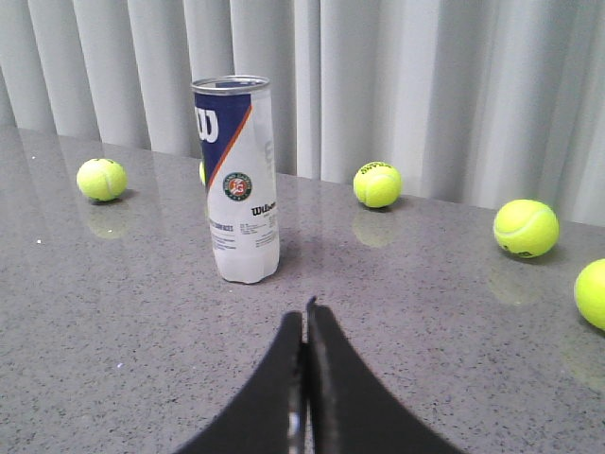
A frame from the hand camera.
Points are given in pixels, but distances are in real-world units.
The spot at pixel (448, 440) and the spot at pixel (181, 14) sit about 79 cm from each other.
A string stretched from the spot at pixel (295, 197) to the spot at pixel (541, 171) would measure 36 cm.
From the camera's viewpoint, the closer of the spot at pixel (164, 281) and the spot at pixel (181, 14) is the spot at pixel (164, 281).
The z-distance from the camera to the spot at pixel (448, 440) is 33 cm.
The spot at pixel (295, 197) has a depth from the camera of 73 cm.
Measured point to point, the spot at pixel (164, 281) and the spot at pixel (15, 256) are 21 cm apart.
The distance between the lens and the spot at pixel (15, 256) is 58 cm.
The depth of the spot at pixel (275, 236) is 50 cm.
